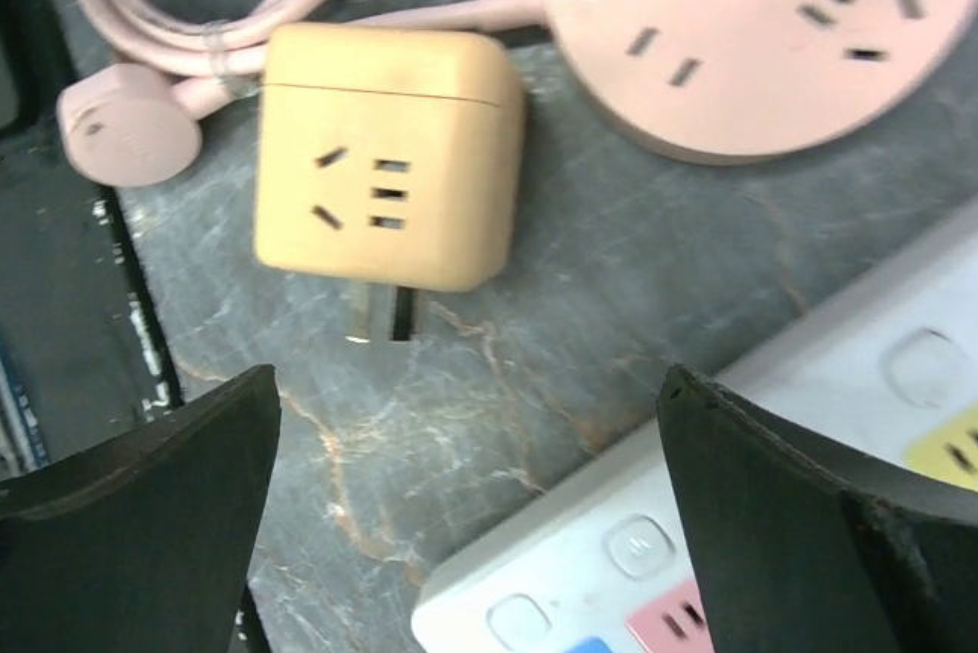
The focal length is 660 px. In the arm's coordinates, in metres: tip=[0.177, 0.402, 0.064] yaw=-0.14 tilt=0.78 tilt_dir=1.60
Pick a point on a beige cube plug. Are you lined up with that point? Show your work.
Beige cube plug: pixel (391, 111)
Spot straight below the gripper: (501, 335)
Offset right in the image ~ -0.016 m
Offset up in the image ~ 0.059 m
Image right, in the arm's axes = (cos(yaw), sin(yaw)) = (cos(-0.14), sin(-0.14)) = (0.990, -0.140)
Image up, in the arm's axes = (-sin(yaw), cos(yaw)) = (0.140, 0.990)
Move = offset right * image right + offset up * image up = -0.016 * (0.990, -0.140) + 0.059 * (0.140, 0.990) = (-0.008, 0.061) m
Goal = tip + move = (0.177, 0.402) + (-0.008, 0.061) = (0.169, 0.463) m
Distance to move = sqrt((-0.008)**2 + 0.061**2) = 0.062 m
Lined up (within 0.02 m)? 0.062 >= 0.02, so no
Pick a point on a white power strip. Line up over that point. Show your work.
White power strip: pixel (971, 332)
Spot straight below the gripper: (501, 335)
Offset right in the image ~ 0.116 m
Offset up in the image ~ 0.009 m
Image right, in the arm's axes = (cos(yaw), sin(yaw)) = (cos(-0.14), sin(-0.14)) = (0.990, -0.140)
Image up, in the arm's axes = (-sin(yaw), cos(yaw)) = (0.140, 0.990)
Move = offset right * image right + offset up * image up = 0.116 * (0.990, -0.140) + 0.009 * (0.140, 0.990) = (0.116, -0.007) m
Goal = tip + move = (0.177, 0.402) + (0.116, -0.007) = (0.293, 0.395) m
Distance to move = sqrt(0.116**2 + (-0.007)**2) = 0.116 m
Lined up already (within 0.02 m)? 0.116 >= 0.02, so no
